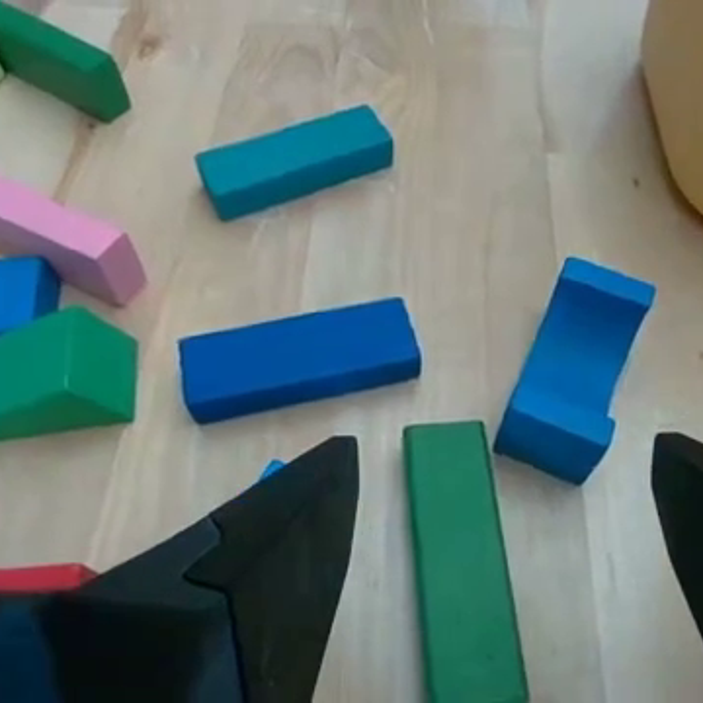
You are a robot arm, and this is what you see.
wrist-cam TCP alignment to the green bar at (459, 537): left 0.6 centimeters / down 4.9 centimeters
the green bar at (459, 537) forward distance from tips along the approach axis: 4.3 centimeters
